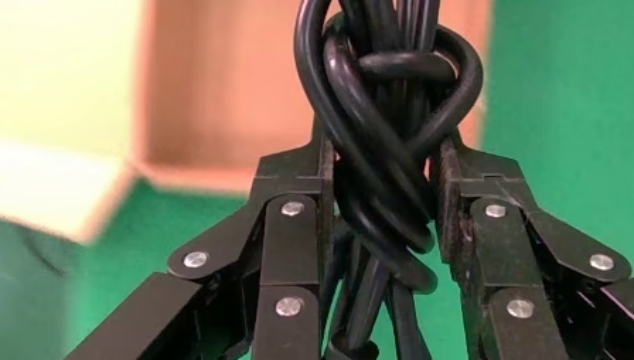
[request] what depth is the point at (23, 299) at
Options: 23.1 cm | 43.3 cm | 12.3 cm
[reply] 43.3 cm
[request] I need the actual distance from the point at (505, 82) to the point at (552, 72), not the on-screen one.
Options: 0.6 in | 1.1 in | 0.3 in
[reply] 1.1 in
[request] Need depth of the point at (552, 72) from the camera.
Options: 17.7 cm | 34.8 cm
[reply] 34.8 cm
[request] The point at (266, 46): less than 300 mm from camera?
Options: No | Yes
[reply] No
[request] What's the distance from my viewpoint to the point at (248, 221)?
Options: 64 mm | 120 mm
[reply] 120 mm
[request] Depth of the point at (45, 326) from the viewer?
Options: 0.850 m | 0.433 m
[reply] 0.433 m
